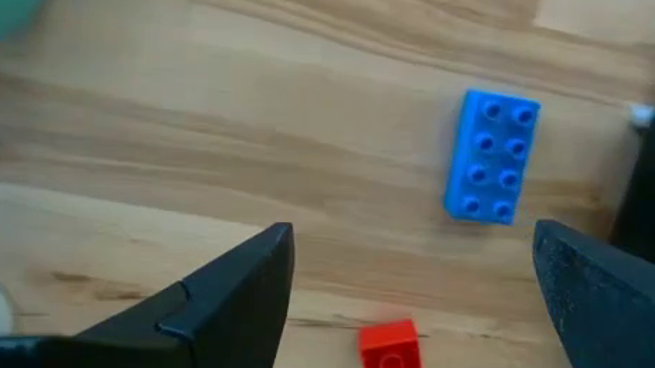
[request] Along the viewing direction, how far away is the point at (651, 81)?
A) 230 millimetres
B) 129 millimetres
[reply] A)
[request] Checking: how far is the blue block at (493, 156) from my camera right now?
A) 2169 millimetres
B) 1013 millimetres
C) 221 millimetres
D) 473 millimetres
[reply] C)
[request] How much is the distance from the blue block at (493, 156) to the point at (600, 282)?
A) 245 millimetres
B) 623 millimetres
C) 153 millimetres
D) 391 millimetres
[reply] C)
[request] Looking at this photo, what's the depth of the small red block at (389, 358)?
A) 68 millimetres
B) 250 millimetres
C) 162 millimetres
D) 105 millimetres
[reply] B)
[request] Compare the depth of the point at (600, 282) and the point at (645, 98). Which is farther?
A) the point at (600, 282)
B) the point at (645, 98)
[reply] B)
